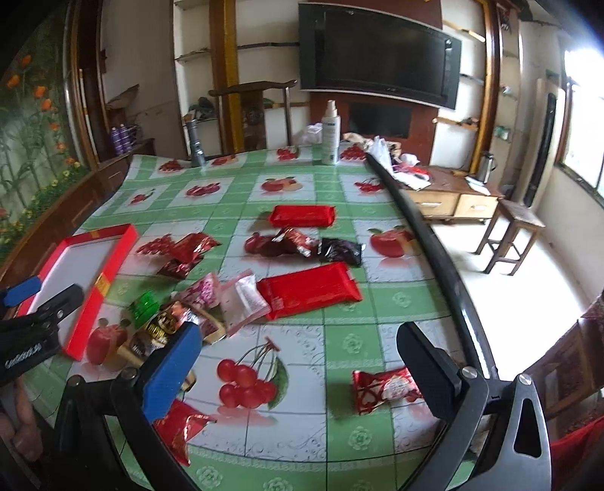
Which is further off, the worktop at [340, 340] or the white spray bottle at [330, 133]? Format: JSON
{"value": "white spray bottle"}
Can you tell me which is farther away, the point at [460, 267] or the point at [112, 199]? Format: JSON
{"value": "point at [460, 267]"}
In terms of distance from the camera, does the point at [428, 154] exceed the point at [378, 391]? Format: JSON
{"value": true}
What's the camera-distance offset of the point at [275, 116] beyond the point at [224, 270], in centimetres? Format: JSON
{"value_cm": 113.2}
